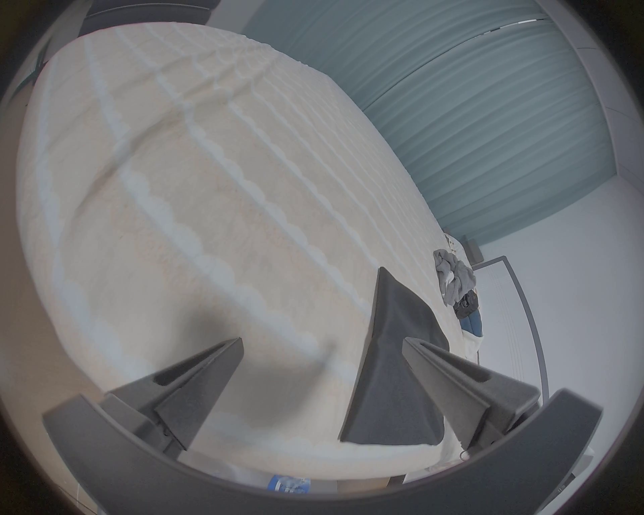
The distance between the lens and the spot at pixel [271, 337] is 4.5 inches.
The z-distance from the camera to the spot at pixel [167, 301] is 3.0 inches.
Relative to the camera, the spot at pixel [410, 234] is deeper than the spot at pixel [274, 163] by 10.2 inches.
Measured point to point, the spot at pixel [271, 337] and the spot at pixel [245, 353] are 0.9 inches apart.
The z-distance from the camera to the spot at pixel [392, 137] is 47.6 inches.
